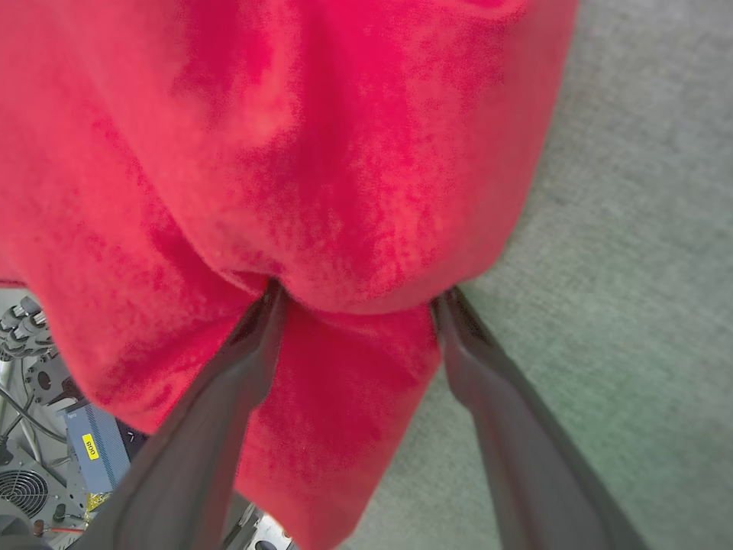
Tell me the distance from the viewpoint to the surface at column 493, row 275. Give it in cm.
8.2 centimetres
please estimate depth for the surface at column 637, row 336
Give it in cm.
7.4 centimetres
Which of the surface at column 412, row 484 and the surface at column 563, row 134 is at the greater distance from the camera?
The surface at column 412, row 484
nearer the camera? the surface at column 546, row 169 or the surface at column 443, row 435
The surface at column 546, row 169
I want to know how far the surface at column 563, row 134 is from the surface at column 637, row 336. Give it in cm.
4.2 centimetres
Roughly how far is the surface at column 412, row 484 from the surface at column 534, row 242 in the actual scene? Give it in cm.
7.5 centimetres
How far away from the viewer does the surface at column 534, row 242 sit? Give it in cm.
7.6 centimetres
